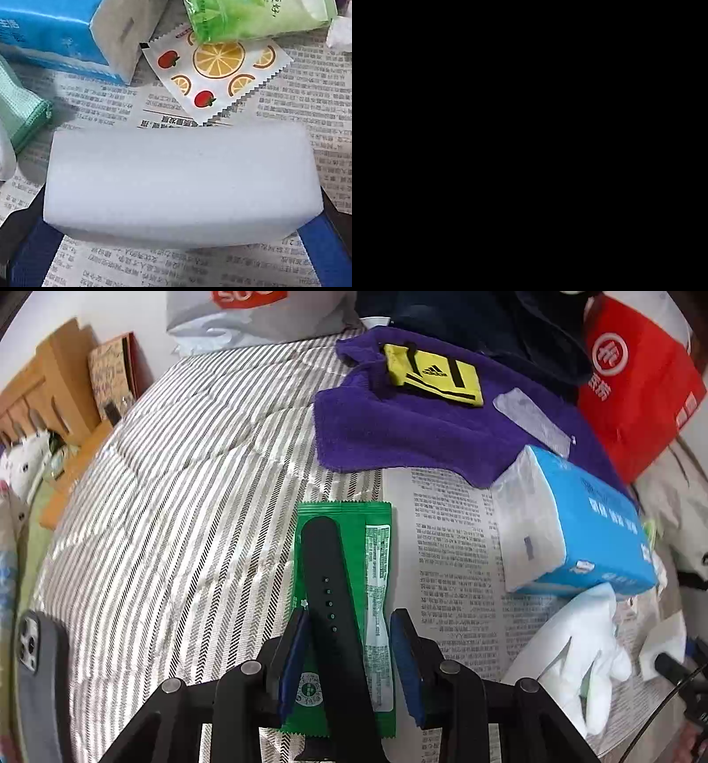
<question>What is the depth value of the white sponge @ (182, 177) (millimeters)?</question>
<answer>Approximately 96 mm</answer>
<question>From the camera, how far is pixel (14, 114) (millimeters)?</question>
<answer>Approximately 169 mm</answer>
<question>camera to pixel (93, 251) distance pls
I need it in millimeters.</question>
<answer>Approximately 146 mm</answer>
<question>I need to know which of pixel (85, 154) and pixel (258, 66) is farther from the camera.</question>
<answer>Pixel (258, 66)</answer>
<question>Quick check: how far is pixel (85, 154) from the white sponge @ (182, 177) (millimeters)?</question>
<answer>Approximately 30 mm</answer>
